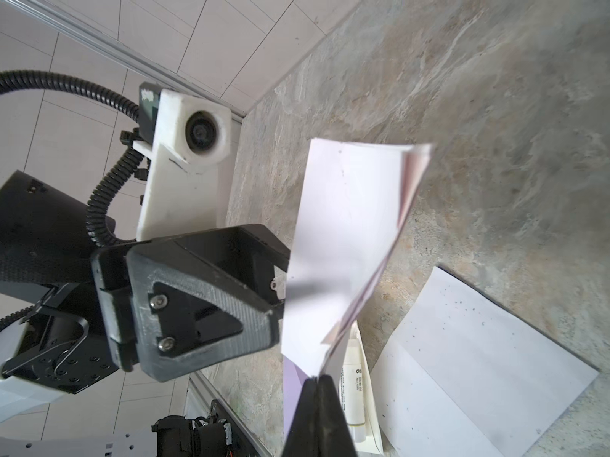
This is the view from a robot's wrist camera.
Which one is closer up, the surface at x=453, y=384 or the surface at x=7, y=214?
the surface at x=7, y=214

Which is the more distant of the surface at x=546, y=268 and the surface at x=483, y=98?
the surface at x=483, y=98

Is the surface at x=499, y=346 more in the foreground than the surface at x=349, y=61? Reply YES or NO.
YES

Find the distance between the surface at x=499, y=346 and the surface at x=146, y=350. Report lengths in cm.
roughly 25.0 centimetres

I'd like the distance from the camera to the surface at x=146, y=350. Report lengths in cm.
roughly 12.7 centimetres

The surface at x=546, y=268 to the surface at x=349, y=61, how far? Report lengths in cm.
roughly 40.6 centimetres

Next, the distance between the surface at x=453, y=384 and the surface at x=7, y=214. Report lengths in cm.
roughly 33.6 centimetres

